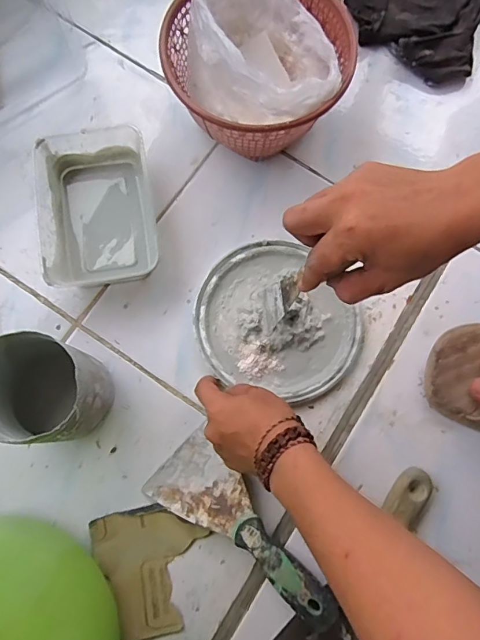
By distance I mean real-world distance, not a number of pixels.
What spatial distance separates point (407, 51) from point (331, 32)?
134 millimetres

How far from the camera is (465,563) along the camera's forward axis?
418 mm

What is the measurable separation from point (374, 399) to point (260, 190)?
0.267 m

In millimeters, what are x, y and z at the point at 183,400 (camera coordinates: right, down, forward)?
(-59, 84, 473)

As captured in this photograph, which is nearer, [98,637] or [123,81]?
[98,637]

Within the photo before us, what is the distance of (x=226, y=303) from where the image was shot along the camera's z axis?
1.620 ft

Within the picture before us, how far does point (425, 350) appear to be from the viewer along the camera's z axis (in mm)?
457

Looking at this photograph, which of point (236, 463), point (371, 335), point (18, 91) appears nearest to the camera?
point (236, 463)

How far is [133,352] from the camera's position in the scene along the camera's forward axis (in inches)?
19.11

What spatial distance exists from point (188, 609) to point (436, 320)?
1.225 ft

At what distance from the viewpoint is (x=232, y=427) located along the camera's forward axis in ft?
1.238

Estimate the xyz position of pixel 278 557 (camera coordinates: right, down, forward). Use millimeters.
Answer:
(34, 207, 395)

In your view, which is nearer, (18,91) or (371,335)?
(371,335)

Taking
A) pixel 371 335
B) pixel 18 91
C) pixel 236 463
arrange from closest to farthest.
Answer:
pixel 236 463
pixel 371 335
pixel 18 91

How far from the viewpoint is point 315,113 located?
0.433 m

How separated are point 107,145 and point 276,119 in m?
0.189

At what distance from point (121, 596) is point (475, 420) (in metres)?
0.373

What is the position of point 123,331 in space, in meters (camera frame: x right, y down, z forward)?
(-0.126, 0.013, 0.490)

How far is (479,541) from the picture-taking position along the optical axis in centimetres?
42.3

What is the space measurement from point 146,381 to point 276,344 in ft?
0.469

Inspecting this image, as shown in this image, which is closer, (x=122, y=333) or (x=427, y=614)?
(x=427, y=614)

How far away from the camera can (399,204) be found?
27.7cm

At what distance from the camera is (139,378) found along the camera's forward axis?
1.578 ft
